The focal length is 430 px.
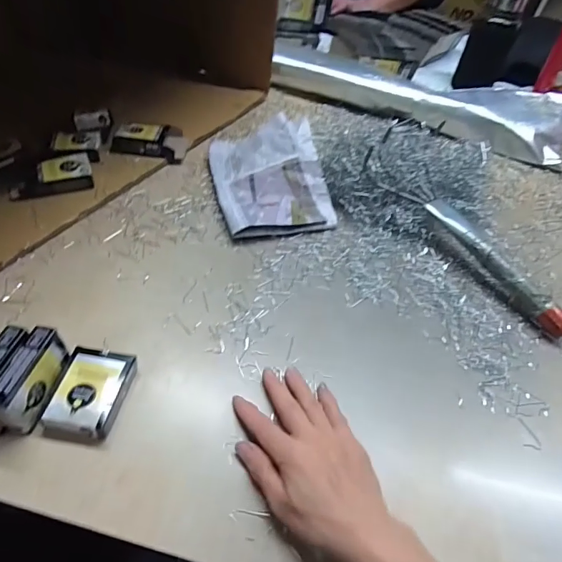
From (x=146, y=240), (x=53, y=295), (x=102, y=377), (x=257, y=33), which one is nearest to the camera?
(x=102, y=377)

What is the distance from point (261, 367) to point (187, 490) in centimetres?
12.4

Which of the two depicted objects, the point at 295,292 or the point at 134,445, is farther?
the point at 295,292

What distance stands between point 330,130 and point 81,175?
0.397 m

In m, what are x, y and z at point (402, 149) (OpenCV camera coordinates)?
(0.157, -0.168, 0.546)

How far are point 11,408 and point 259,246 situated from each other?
0.305 metres

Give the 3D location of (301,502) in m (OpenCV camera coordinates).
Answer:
(0.015, 0.159, 0.306)

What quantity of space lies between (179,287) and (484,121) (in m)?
0.562

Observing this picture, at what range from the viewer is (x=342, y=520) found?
0.294 metres

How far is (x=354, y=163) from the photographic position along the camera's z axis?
1.808 feet

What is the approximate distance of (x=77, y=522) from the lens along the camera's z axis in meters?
0.319

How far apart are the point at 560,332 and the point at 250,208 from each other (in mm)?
379

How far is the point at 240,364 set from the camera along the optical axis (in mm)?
414

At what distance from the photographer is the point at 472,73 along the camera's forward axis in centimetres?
83.8

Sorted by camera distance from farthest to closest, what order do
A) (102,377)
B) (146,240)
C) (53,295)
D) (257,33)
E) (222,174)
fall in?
(257,33) → (222,174) → (146,240) → (53,295) → (102,377)

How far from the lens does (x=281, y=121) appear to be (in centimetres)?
59.3

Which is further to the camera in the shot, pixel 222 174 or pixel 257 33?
pixel 257 33

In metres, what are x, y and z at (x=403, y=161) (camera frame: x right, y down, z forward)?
(0.157, -0.153, 0.546)

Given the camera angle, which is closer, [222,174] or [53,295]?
[53,295]

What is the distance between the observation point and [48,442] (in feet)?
1.169

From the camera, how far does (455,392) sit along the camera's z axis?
0.414 m

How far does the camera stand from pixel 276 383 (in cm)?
39.7

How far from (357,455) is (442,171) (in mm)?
393
